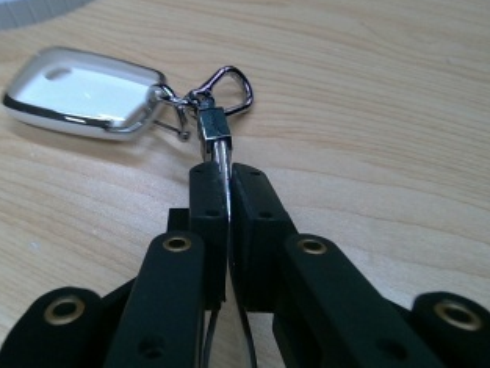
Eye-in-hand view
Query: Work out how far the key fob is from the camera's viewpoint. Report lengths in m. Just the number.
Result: 0.151
